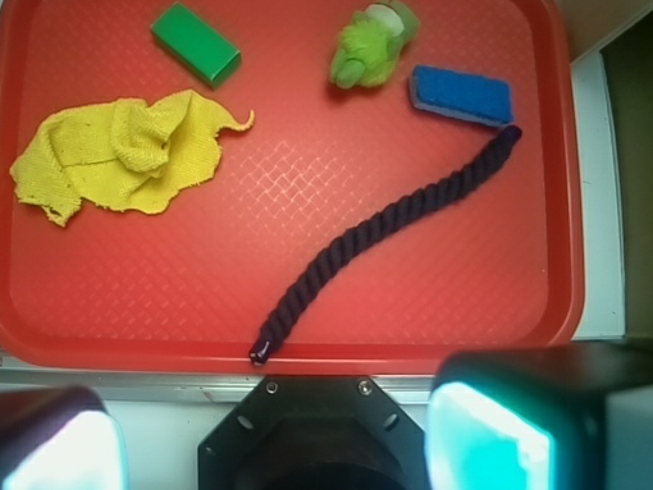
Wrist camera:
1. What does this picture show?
A red tray holds a yellow cloth, a green block, a fuzzy green toy, a blue sponge-like block and a dark rope, with black gripper parts at the bottom edge.
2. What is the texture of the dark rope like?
Thick twisted strands
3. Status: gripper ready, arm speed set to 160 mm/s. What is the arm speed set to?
160 mm/s
4. How much distance separates the camera from point column 364, row 337?
273mm
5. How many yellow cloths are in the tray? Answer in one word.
One
